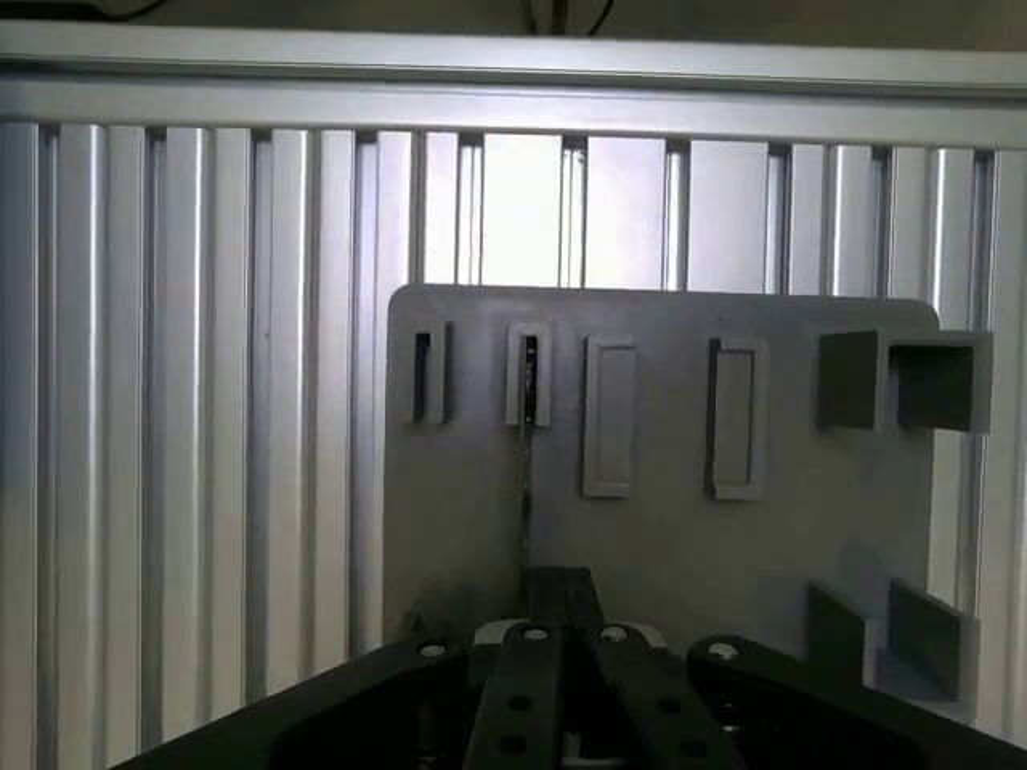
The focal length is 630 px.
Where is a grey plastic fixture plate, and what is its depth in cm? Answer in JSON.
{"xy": [694, 482], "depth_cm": 23.5}
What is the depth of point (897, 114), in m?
0.242
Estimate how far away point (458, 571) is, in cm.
23.4
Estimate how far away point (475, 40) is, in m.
0.237
